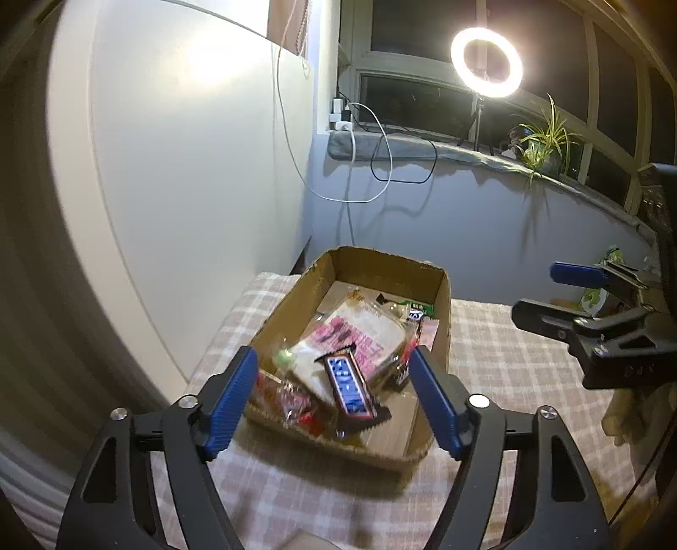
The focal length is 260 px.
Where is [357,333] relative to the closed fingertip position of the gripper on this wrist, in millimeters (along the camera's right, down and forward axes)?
(23, 14, 110)

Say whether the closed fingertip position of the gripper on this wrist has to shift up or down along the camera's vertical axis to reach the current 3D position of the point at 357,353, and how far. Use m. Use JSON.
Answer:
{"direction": "down", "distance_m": 0.030}

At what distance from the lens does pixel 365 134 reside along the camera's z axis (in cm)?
62.2

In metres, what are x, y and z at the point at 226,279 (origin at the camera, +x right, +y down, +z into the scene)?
(-0.150, -0.003, 0.343)

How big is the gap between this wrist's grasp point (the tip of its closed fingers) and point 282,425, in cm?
8.3

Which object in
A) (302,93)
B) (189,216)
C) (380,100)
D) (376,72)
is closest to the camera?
(189,216)

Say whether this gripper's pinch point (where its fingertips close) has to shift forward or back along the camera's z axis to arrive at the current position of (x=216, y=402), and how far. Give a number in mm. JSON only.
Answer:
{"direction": "back", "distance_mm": 58}

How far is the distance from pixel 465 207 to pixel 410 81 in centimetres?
93.3

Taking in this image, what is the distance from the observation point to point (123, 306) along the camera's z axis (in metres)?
0.156

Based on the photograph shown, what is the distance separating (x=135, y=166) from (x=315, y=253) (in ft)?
2.357

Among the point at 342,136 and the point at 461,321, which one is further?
the point at 342,136

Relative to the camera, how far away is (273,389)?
0.203 metres

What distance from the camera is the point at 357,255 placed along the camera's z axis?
37.3 centimetres

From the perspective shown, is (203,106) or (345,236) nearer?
(203,106)

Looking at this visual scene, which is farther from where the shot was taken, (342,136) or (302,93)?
(342,136)

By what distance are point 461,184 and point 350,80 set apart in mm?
920

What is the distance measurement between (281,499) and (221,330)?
22.8 centimetres

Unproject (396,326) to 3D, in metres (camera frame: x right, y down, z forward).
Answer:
(0.060, 0.043, 0.244)

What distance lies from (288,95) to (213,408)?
53.6cm

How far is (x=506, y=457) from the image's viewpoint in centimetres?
17.6

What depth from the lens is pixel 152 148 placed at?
0.530 ft

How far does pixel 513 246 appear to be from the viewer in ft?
2.302

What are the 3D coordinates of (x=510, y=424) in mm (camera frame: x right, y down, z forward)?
(57, 46, 60)

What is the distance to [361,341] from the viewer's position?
9.15 inches

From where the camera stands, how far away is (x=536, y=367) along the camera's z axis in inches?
10.46

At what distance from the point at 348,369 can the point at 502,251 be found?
77.0 centimetres

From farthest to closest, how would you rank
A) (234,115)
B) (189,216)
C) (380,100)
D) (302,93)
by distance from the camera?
(380,100) → (302,93) → (234,115) → (189,216)
